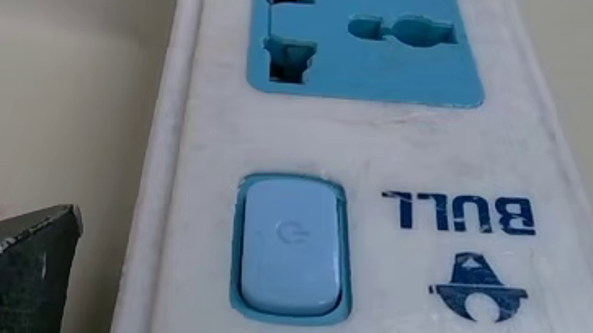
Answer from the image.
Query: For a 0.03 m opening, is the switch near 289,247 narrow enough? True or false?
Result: True.
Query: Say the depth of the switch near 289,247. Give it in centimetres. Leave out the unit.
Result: 7.1
